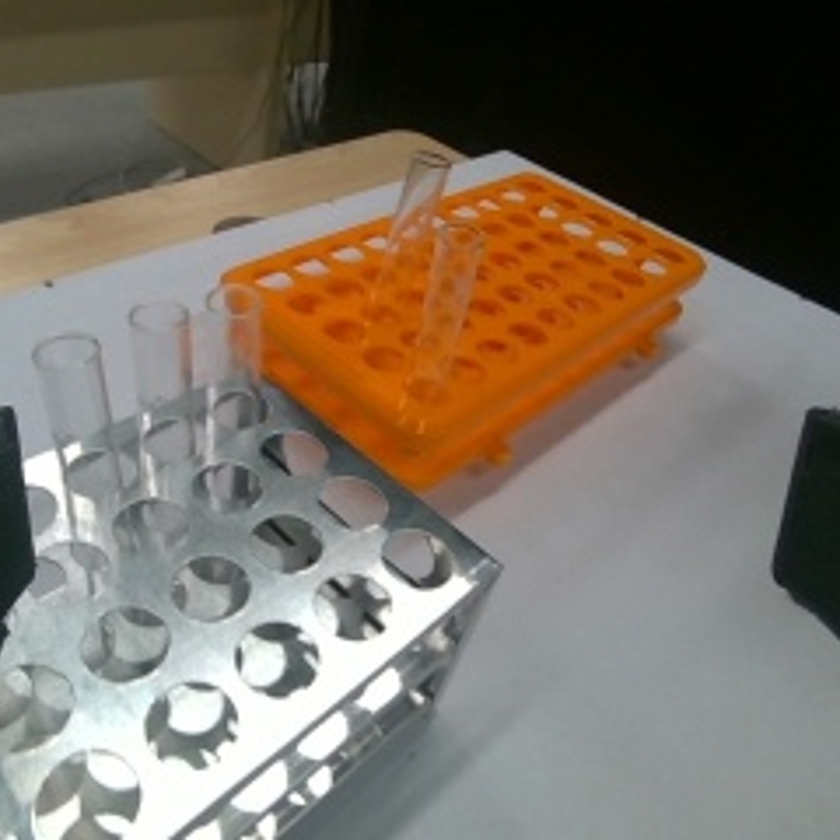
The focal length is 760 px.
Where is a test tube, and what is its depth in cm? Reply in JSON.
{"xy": [68, 355], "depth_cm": 17.4}
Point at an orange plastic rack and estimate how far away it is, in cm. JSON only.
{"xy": [586, 274], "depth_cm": 37.1}
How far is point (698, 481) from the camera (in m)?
0.342
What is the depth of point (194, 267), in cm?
41.8
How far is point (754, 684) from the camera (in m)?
0.265
